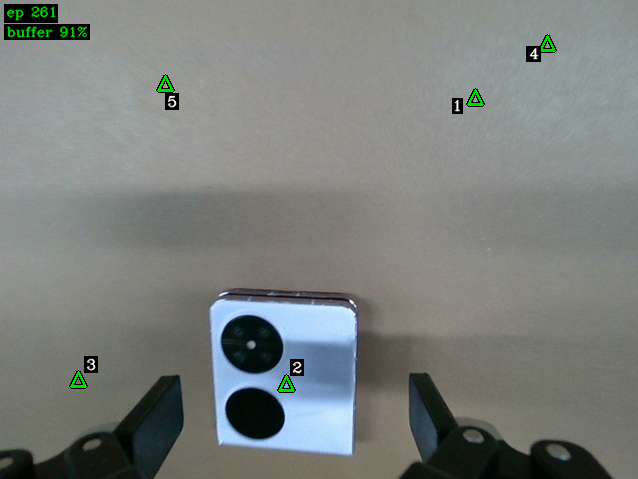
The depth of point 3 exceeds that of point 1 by 5.5 centimeters.
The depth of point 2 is 18.7 centimeters.
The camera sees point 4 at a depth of 16.2 centimeters.
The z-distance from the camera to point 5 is 18.5 centimeters.
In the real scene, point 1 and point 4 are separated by 3.5 centimeters, point to point.
